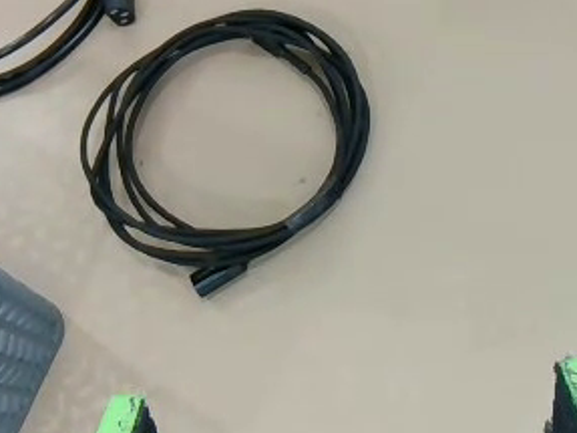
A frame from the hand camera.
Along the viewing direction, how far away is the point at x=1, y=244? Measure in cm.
approx. 44.5 centimeters
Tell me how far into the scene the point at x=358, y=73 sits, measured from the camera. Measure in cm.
approx. 44.5 centimeters
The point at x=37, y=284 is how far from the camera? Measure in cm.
approx. 43.5 centimeters
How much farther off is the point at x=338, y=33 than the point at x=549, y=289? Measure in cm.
approx. 6.2 centimeters
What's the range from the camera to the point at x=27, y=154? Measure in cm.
approx. 46.1 centimeters
